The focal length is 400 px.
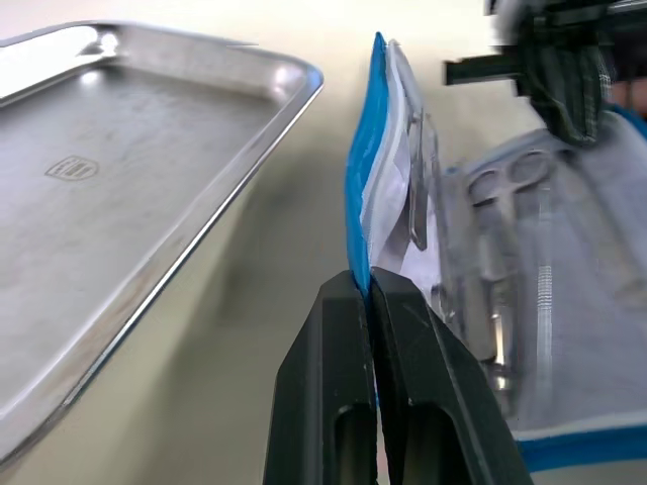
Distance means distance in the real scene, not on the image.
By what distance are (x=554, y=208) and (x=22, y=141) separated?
0.275m

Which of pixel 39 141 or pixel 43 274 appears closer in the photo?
pixel 43 274

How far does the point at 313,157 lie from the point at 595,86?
0.458 ft

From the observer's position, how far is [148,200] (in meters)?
0.189

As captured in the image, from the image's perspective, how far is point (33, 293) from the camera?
0.480ft

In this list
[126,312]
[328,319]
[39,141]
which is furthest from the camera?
[39,141]

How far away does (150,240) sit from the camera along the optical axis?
0.169 meters

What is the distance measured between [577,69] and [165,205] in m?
0.204

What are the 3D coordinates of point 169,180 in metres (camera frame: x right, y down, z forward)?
(-0.079, -0.032, 0.202)

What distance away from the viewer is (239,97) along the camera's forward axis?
0.276m

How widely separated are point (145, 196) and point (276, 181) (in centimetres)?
6.4

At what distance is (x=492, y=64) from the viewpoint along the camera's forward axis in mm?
215

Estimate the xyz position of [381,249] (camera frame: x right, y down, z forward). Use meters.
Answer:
(0.015, 0.002, 0.107)

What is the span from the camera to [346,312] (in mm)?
73

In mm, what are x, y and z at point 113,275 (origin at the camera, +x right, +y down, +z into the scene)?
(-83, 13, 155)

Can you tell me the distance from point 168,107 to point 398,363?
253mm

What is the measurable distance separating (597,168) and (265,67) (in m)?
0.212

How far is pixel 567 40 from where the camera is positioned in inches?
7.57

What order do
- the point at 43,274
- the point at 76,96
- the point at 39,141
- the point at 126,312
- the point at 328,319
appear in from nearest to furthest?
the point at 328,319 < the point at 126,312 < the point at 43,274 < the point at 39,141 < the point at 76,96

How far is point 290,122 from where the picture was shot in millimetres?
216

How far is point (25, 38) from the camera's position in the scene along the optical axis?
0.817 feet

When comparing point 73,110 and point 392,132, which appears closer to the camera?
point 392,132
